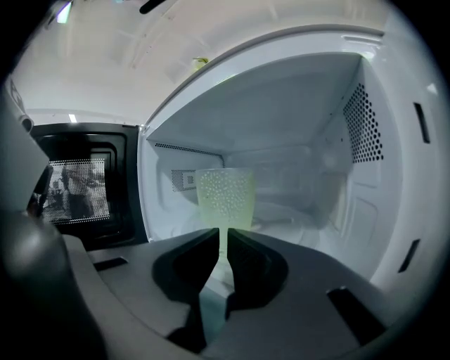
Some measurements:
The picture puts the spot at pixel [196, 158] at a depth of 0.30 m.
Taking depth into account, the spot at pixel [148, 180] and the spot at pixel [196, 158] are 0.16 m apart.
The distance from the camera to the spot at pixel [227, 81] comes out to 0.07 m.
Comparing how far the spot at pixel [148, 180] and the spot at pixel [175, 221] are from the camera, the farther is the spot at pixel [175, 221].
Looking at the spot at pixel [185, 169] and the spot at pixel [135, 136], what sits nearer the lens is the spot at pixel [135, 136].
The 3D distance between the spot at pixel [227, 81] and the spot at pixel [134, 207] comes to 0.24 m.
The distance separating the spot at pixel [175, 221] and the spot at pixel [185, 169] is roughly 0.13 m.
